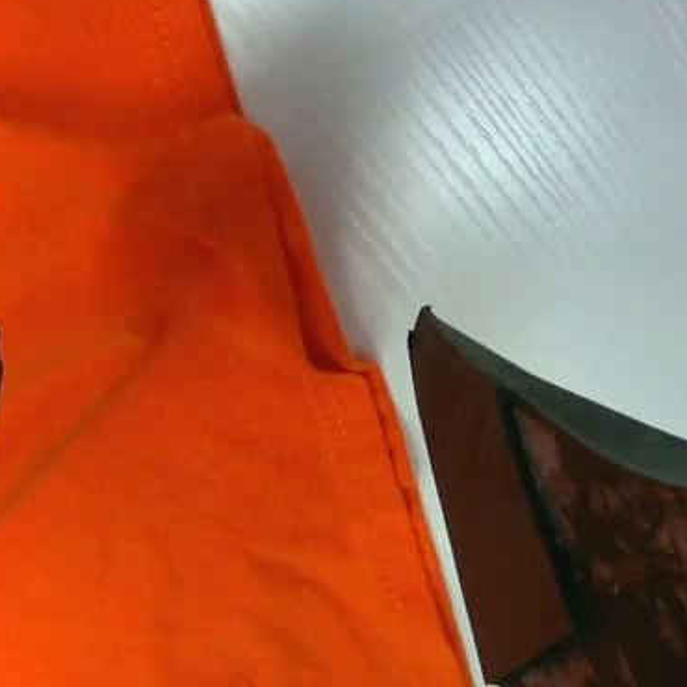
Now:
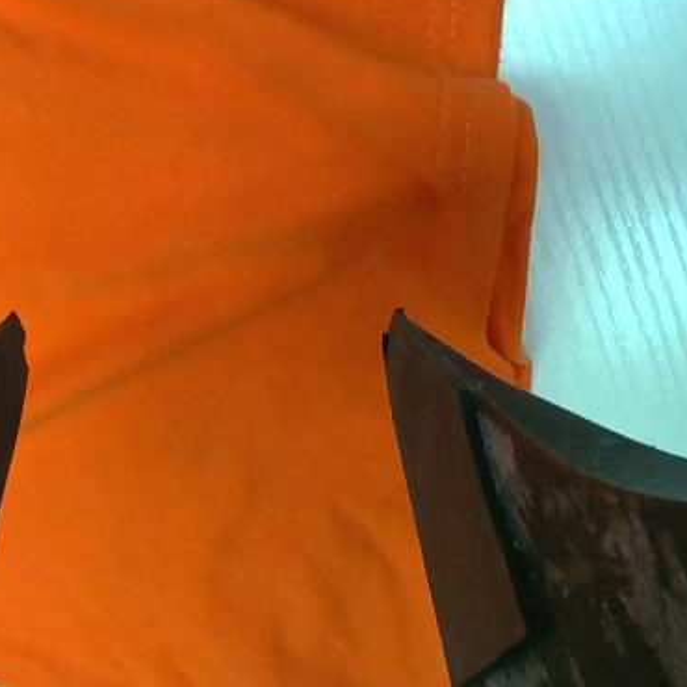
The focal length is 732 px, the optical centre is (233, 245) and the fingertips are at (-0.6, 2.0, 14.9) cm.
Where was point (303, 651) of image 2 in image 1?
out of view
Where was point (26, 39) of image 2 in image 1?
out of view
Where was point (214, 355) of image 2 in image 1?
[79, 456]
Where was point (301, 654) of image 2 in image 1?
out of view
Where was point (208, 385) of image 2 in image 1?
[86, 485]
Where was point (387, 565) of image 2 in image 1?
[322, 588]
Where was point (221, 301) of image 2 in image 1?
[62, 405]
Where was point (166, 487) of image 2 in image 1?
[86, 593]
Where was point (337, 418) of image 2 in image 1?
[219, 473]
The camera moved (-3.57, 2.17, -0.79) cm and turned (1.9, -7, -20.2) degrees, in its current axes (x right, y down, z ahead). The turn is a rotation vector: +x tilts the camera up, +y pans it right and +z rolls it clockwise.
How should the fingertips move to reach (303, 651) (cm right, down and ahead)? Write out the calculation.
In image 1: out of view, so can't triangulate
Estimated depth ~ 25.0 cm
Right of the camera = (x - centre x) * depth / focal length = (303 - 233) * 25.0 / 732 = 2.4 cm
Down from the camera = (y - centre y) * depth / focal length = (651 - 245) * 25.0 / 732 = 13.9 cm
From the fingertips = (right, down, depth) - fingertips = (2.4, 13.9, 25.0) - (-0.6, 2.0, 14.9) = (3.0, 11.9, 10.1) cm
Would closing now pinch that exact spot? no
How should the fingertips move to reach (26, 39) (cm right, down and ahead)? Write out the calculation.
In image 1: out of view, so can't triangulate
Estimated depth ~ 23.1 cm
Right of the camera = (x - centre x) * depth / focal length = (26 - 233) * 23.1 / 732 = -6.5 cm
Down from the camera = (y - centre y) * depth / focal length = (39 - 245) * 23.1 / 732 = -6.5 cm
From the fingertips = (right, down, depth) - fingertips = (-6.5, -6.5, 23.1) - (-0.6, 2.0, 14.9) = (-5.9, -8.5, 8.2) cm
Would closing now pinch that exact spot? no
